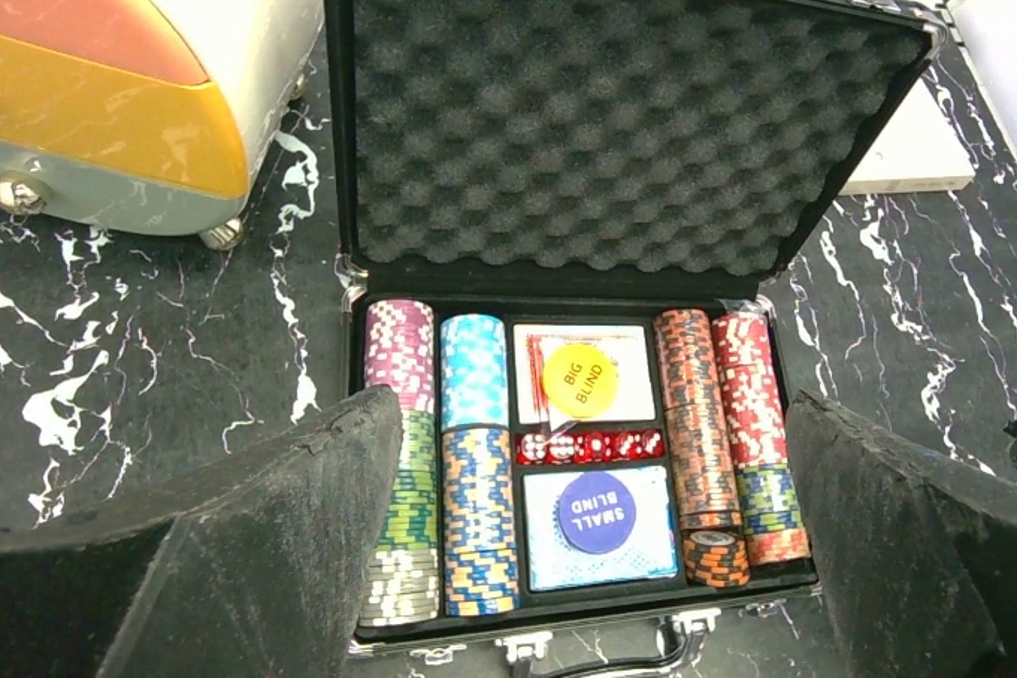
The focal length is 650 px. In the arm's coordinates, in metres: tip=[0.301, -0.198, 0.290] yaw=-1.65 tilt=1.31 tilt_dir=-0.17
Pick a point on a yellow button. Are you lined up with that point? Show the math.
Yellow button: pixel (580, 372)
Spot straight below the gripper: (464, 523)
Gap right in the picture ≈ 0.066 m
Gap up in the picture ≈ 0.095 m
Picture right, in the arm's axes = (cos(yaw), sin(yaw)) = (cos(-1.65), sin(-1.65)) = (-0.079, -0.997)
Picture up, in the arm's axes = (-sin(yaw), cos(yaw)) = (0.997, -0.079)
Move = gap right × picture right + gap up × picture up = 0.066 × (-0.079, -0.997) + 0.095 × (0.997, -0.079) = (0.090, -0.073) m
New position = tip + move = (0.301, -0.198) + (0.090, -0.073) = (0.391, -0.271) m
Length of the move = √(0.090² + (-0.073)²) = 0.116 m
Lined up (within 0.02 m)? 0.116 ≥ 0.02, so no
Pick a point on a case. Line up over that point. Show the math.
Case: pixel (611, 118)
Spot straight below the gripper: (464, 523)
Gap right in the picture ≈ 0.047 m
Gap up in the picture ≈ 0.195 m
Picture right, in the arm's axes = (cos(yaw), sin(yaw)) = (cos(-1.65), sin(-1.65)) = (-0.079, -0.997)
Picture up, in the arm's axes = (-sin(yaw), cos(yaw)) = (0.997, -0.079)
Move = gap right × picture right + gap up × picture up = 0.047 × (-0.079, -0.997) + 0.195 × (0.997, -0.079) = (0.191, -0.062) m
New position = tip + move = (0.301, -0.198) + (0.191, -0.062) = (0.492, -0.260) m
Length of the move = √(0.191² + (-0.062)²) = 0.201 m
Lined up already (within 0.02 m)? 0.201 ≥ 0.02, so no
